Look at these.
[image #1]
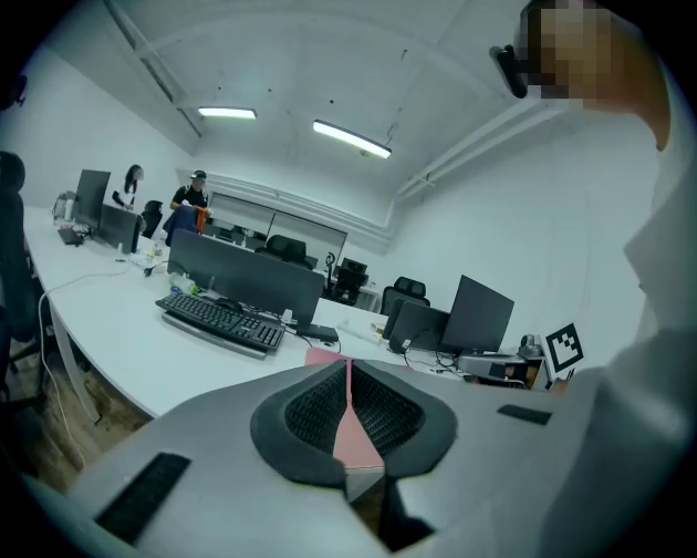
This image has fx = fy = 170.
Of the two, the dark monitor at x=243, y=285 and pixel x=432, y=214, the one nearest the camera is the dark monitor at x=243, y=285.
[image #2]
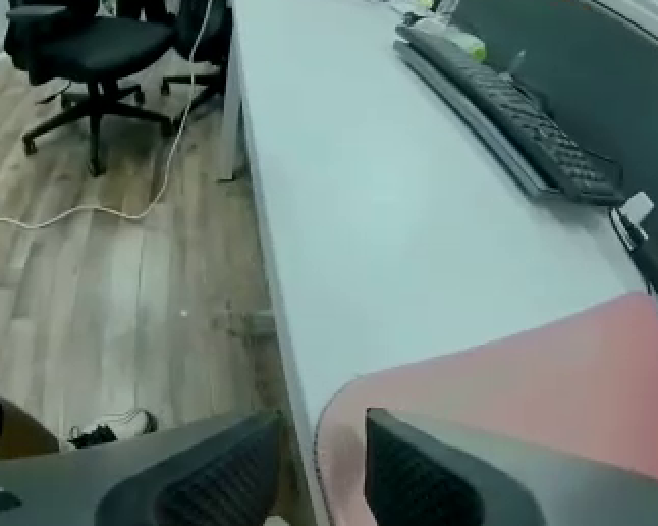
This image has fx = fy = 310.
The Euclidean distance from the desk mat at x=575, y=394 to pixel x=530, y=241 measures 0.13 metres.
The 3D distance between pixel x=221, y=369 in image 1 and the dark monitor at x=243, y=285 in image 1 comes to 0.44 metres.
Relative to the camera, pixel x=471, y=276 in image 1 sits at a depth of 1.54 metres.
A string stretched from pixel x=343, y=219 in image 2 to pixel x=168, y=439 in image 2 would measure 0.14 metres.
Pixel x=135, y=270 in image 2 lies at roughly 0.91 metres from the camera.
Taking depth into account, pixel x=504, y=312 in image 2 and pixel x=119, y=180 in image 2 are 1.36 metres apart.
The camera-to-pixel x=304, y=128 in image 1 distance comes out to 2.52 metres.
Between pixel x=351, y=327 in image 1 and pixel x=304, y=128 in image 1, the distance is 3.66 metres.
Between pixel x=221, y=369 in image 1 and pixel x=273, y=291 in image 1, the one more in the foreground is pixel x=221, y=369 in image 1.
